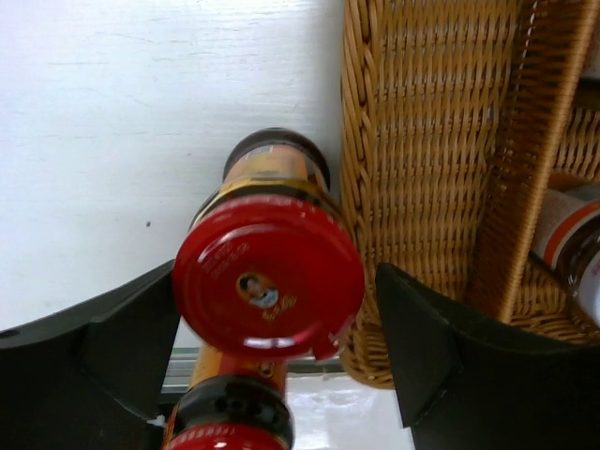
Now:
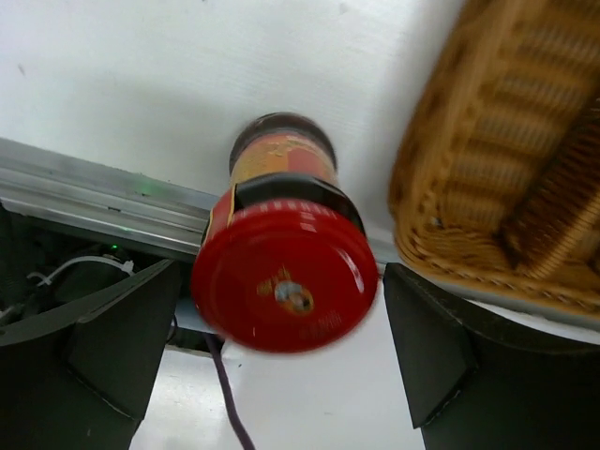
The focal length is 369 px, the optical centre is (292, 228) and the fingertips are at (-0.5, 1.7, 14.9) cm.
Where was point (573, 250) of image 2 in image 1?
[514, 306]
